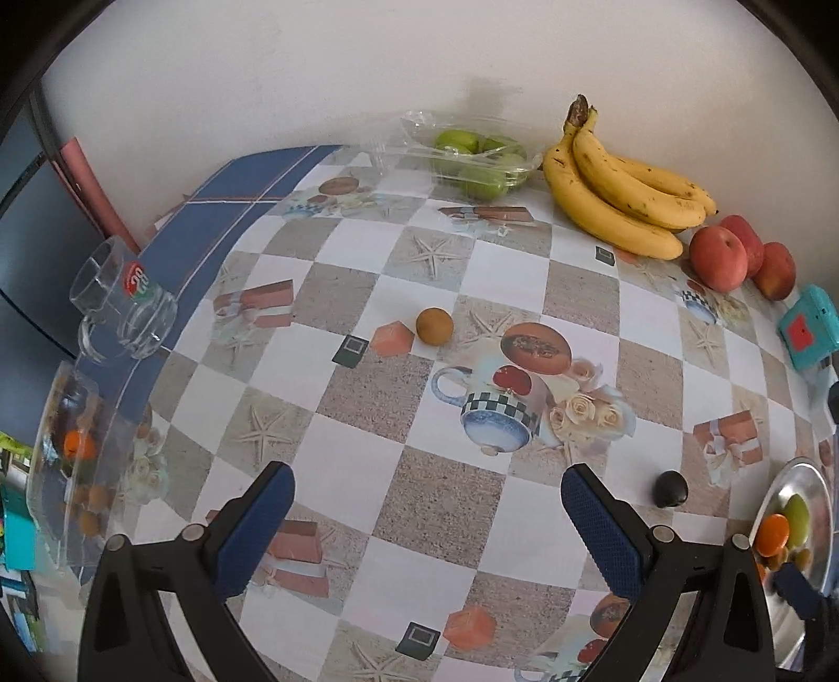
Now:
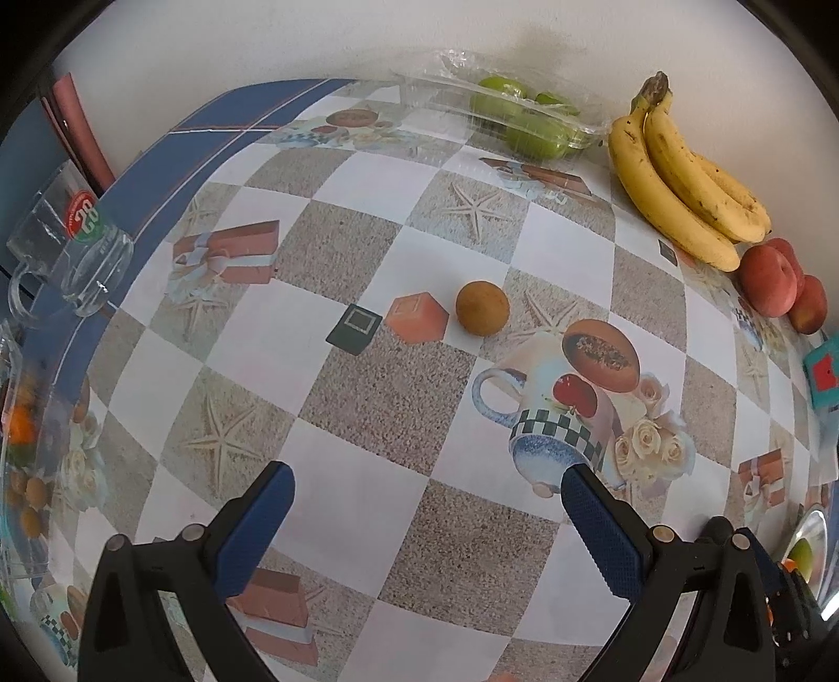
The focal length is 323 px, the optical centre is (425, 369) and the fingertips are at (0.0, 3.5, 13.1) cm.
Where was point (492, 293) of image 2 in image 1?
[438, 316]
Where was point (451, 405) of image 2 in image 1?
[417, 395]
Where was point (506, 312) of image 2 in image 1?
[451, 327]
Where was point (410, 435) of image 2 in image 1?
[390, 417]
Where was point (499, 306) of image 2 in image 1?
[445, 324]
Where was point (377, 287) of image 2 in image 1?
[364, 321]
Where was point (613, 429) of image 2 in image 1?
[546, 402]
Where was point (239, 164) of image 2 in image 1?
[255, 235]
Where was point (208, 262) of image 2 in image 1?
[243, 313]
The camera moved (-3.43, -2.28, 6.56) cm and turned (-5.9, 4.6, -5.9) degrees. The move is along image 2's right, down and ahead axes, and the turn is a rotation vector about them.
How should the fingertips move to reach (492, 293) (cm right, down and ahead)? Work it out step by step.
Same point in image 1: (438, 316)
Lens distortion: small
Corrected for the turn = (438, 316) rotated by (5.9, -4.6, 5.9) degrees = (419, 282)
Shift in x = 419 - 492 = -73 px
Pixels from centre = 419 - 425 = -6 px
Depth = (focal length · move right - pixels from centre · move ahead) / shift = (323 · (-3.43) - (-6) · 6.56) / (-73) = (-1107.89 - (-39.36)) / (-73) = -1068.53 / (-73) = 14.6 cm
Right of the camera ≈ 3.2 cm
Down from the camera ≈ -3.6 cm
Offset = (right, down, depth) - fingertips = (3.2, -3.6, 14.6) - (0.0, 3.5, 13.1) = (3.2, -7.1, 1.5) cm
Is that point where the fingertips would close? no
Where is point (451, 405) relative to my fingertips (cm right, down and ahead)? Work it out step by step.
Same point in image 1: (417, 395)
Lens distortion: small
Corrected for the turn = (417, 395) rotated by (5.9, -4.6, 5.9) degrees = (390, 359)
Shift in x = 390 - 451 = -61 px
Pixels from centre = 390 - 425 = -35 px
Depth = (focal length · move right - pixels from centre · move ahead) / shift = (323 · (-3.43) - (-35) · 6.56) / (-61) = (-1107.89 - (-229.6)) / (-61) = -878.29 / (-61) = 14.4 cm
Right of the camera = (x - centre x) · depth / focal length = (451 - 425) · 14.4 / 323 = 1.2 cm
Down from the camera = (y - centre y) · depth / focal length = (405 - 369) · 14.4 / 323 = 1.6 cm
Offset = (right, down, depth) - fingertips = (1.2, 1.6, 14.4) - (0.0, 3.5, 13.1) = (1.2, -1.9, 1.3) cm
Is that point where the fingertips would close? no
